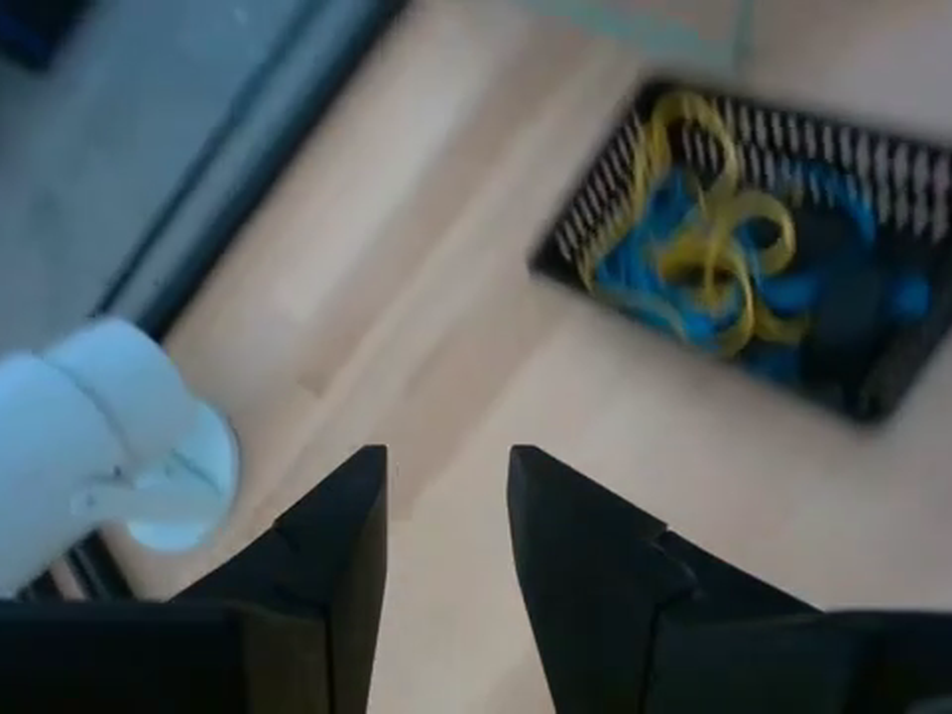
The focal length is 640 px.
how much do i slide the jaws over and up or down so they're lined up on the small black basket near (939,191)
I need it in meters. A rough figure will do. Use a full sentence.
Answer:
Pointing the fingers straight at the small black basket near (939,191) calls for a shift of 0.21 m right and 0.03 m up.
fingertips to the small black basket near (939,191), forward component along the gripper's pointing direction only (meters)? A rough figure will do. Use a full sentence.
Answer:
The along-axis distance from the fingertips to the small black basket near (939,191) works out to 0.17 m.
